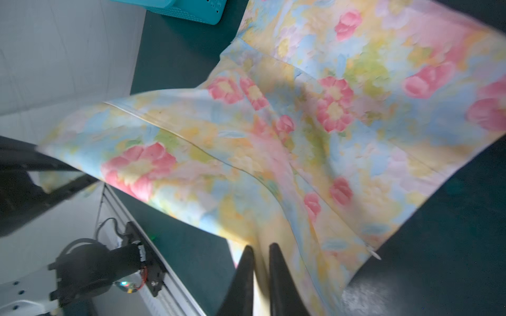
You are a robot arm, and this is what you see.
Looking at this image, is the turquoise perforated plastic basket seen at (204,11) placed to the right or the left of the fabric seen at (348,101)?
left
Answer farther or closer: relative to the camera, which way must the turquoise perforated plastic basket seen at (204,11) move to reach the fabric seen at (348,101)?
closer
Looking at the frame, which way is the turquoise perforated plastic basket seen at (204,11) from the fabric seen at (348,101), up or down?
up
